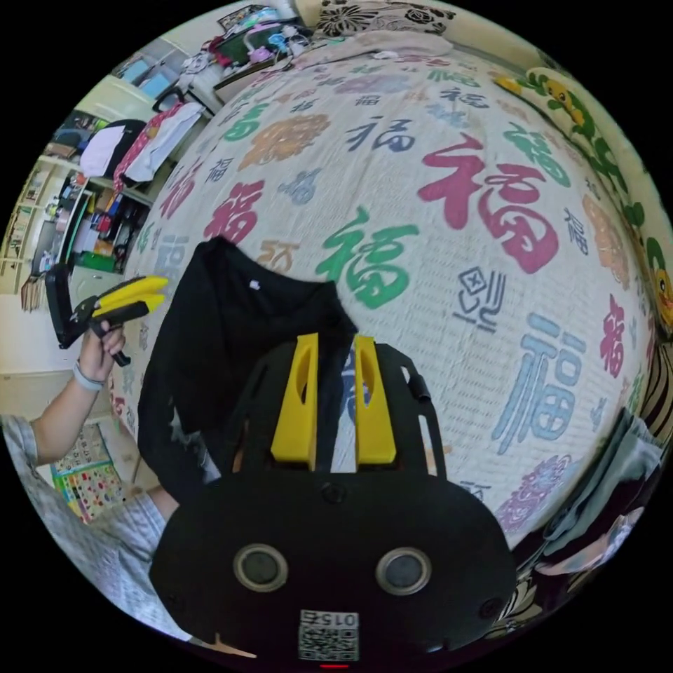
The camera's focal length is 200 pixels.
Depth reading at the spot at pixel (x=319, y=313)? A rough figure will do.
189 millimetres
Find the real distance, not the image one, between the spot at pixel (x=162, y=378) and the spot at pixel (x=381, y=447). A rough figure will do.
421 millimetres
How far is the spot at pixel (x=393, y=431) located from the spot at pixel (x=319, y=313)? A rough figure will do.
142 millimetres
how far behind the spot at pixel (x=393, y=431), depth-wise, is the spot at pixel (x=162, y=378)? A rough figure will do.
222 millimetres
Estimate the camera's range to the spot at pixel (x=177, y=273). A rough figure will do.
283 millimetres
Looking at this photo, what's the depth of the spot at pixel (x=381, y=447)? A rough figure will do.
61 millimetres
